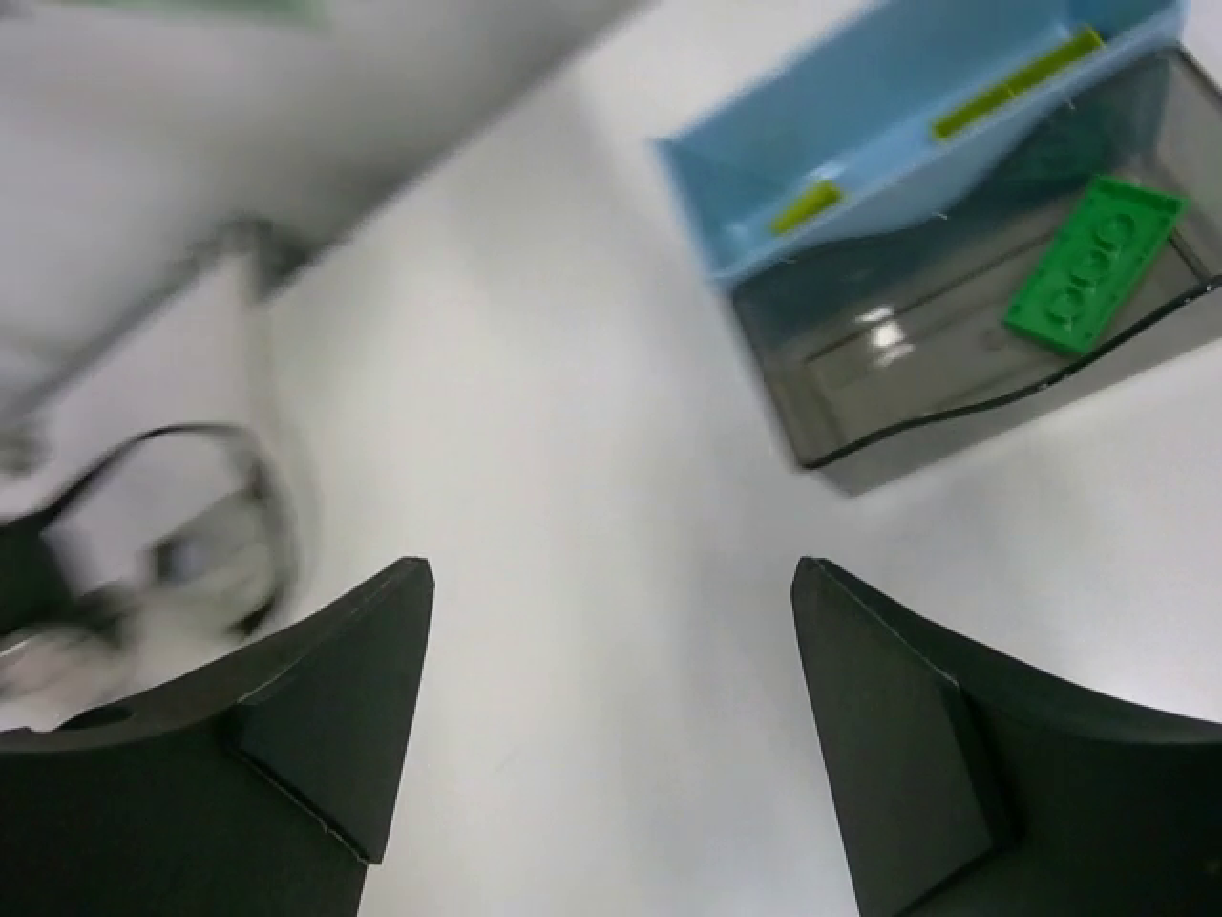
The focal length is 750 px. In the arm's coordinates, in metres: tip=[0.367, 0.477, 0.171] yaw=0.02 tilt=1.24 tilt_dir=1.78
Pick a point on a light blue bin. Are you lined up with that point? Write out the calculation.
Light blue bin: pixel (850, 113)
Where the gripper would land if it went straight down: (824, 650)
Offset right in the picture ≈ 0.040 m
Offset up in the picture ≈ 0.215 m
Picture right, in the arm's axes = (cos(yaw), sin(yaw)) = (cos(0.02), sin(0.02)) = (1.000, 0.020)
Picture up, in the arm's axes = (-sin(yaw), cos(yaw)) = (-0.020, 1.000)
Move = offset right * picture right + offset up * picture up = 0.040 * (1.000, 0.020) + 0.215 * (-0.020, 1.000) = (0.036, 0.216) m
New position = tip + move = (0.367, 0.477) + (0.036, 0.216) = (0.403, 0.693) m
Distance to move = sqrt(0.036^2 + 0.216^2) = 0.219 m
Lined up (within 0.02 m)? 0.219 >= 0.02, so no
